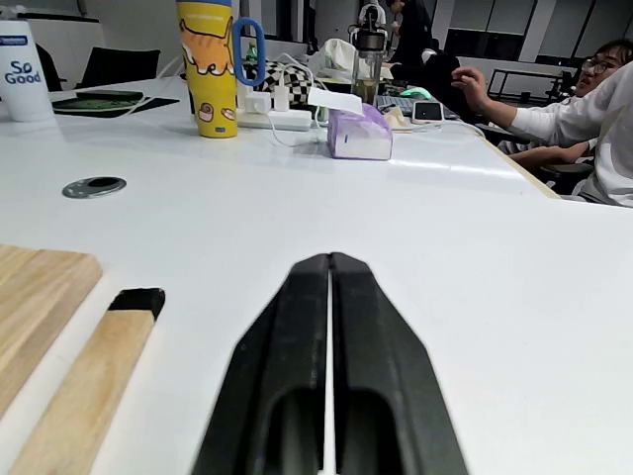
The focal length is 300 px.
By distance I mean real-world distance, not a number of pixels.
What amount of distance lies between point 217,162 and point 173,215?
17.0cm

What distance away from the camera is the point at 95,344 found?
0.482ft

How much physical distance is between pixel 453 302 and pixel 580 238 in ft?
0.633

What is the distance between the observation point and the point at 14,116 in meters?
0.553

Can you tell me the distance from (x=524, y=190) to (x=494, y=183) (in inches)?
1.50

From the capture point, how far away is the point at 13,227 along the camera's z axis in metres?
0.248

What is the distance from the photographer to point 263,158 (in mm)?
457

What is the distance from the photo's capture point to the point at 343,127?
0.462 metres

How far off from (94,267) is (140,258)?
0.115 feet

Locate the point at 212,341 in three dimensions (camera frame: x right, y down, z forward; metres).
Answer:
(-0.060, 0.049, 0.164)

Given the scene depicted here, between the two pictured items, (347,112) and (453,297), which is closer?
(453,297)

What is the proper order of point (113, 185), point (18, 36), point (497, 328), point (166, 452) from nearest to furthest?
point (166, 452)
point (497, 328)
point (113, 185)
point (18, 36)

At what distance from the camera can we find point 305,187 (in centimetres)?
36.7

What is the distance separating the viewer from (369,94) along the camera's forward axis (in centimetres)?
70.2

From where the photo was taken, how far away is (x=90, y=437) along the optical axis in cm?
11.3

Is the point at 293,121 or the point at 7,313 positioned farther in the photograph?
the point at 293,121

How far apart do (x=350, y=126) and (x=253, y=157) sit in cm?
15.6

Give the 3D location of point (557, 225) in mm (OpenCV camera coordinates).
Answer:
(249, -28, 319)

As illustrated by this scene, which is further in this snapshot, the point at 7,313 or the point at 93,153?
the point at 93,153

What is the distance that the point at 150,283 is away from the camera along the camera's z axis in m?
0.201

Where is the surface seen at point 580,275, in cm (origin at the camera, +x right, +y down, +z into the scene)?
(20.8, 2.0, 24.3)

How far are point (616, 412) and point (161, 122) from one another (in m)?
0.750

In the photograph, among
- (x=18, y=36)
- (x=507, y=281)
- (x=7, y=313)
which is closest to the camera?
(x=7, y=313)
